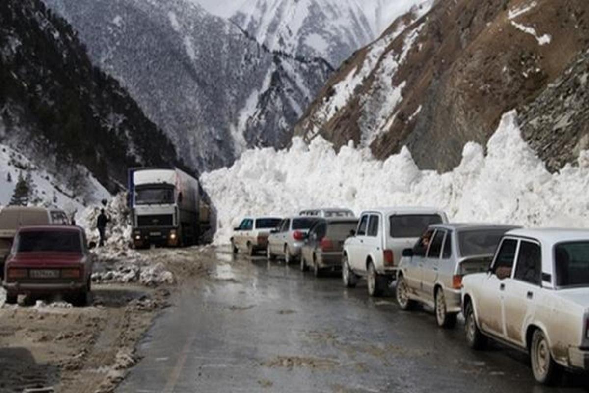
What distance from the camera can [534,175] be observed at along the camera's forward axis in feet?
85.0

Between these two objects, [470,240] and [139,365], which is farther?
[470,240]

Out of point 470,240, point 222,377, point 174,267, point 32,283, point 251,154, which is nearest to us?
point 222,377

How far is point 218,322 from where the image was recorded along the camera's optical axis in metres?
14.2

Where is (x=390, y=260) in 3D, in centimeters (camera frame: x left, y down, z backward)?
(-187, 124, -1714)

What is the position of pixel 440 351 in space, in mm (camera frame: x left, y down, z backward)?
(-1852, 1970, -11172)

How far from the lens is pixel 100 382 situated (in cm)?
923

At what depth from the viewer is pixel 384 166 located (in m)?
41.9

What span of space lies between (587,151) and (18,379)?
18.1 meters

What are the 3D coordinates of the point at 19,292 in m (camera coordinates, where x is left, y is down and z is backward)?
(5.01, 1.75, -16.08)

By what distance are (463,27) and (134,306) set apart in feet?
142

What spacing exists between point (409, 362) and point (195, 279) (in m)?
13.2

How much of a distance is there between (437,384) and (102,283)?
1386 centimetres

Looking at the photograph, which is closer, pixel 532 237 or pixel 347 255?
pixel 532 237

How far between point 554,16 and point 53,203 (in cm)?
3796

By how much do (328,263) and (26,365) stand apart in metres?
12.8

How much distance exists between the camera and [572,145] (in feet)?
91.3

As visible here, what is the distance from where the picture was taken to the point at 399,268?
15562 millimetres

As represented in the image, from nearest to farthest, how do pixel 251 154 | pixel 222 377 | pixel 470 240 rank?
1. pixel 222 377
2. pixel 470 240
3. pixel 251 154

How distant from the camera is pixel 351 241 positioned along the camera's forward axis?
64.3ft

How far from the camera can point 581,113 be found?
94.5ft

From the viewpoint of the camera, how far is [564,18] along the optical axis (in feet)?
127

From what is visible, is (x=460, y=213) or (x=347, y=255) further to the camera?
(x=460, y=213)
